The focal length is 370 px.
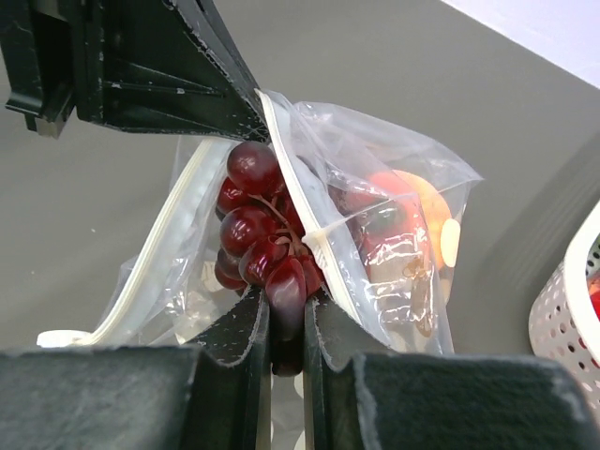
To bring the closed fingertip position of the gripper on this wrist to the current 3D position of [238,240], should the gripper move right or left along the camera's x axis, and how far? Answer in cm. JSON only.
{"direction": "left", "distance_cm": 1.9}

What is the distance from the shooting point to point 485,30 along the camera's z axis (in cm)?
50.6

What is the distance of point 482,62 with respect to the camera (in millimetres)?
465

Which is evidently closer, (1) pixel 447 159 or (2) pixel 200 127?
(2) pixel 200 127

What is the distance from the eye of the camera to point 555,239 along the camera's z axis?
32.8cm

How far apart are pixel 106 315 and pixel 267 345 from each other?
0.221m

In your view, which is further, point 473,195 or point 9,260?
point 473,195

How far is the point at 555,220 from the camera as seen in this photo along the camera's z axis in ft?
1.113

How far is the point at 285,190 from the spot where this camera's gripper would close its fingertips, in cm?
3.6

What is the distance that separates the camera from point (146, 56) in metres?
0.144

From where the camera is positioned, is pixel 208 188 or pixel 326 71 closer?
pixel 208 188

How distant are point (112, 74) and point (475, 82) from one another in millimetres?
432

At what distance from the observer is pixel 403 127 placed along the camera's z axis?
375 mm

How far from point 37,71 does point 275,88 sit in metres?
0.311

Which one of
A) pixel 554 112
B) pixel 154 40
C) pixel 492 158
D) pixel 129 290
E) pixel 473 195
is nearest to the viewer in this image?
pixel 154 40

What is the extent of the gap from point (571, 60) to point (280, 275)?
0.545m

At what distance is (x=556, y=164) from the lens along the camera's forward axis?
0.378 m

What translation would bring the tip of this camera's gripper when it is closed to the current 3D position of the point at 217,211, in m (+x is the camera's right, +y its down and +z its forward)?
(-0.032, -0.027, 0.011)

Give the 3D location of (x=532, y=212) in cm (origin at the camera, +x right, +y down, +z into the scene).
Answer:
(21.9, -1.5, 34.3)

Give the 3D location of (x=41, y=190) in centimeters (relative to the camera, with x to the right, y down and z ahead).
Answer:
(-22.6, -3.3, 31.8)

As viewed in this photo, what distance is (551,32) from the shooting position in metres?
0.462

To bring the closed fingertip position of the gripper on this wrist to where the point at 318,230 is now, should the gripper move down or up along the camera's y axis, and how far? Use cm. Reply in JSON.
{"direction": "up", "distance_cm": 1.9}

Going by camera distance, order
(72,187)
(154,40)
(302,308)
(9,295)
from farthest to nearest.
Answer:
(72,187)
(9,295)
(154,40)
(302,308)

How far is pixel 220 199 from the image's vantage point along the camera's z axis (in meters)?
0.154

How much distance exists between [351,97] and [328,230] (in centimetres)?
32.0

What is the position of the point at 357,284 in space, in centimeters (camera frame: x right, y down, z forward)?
(2.1, 2.1, 13.5)

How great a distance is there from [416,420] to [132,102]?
0.552 ft
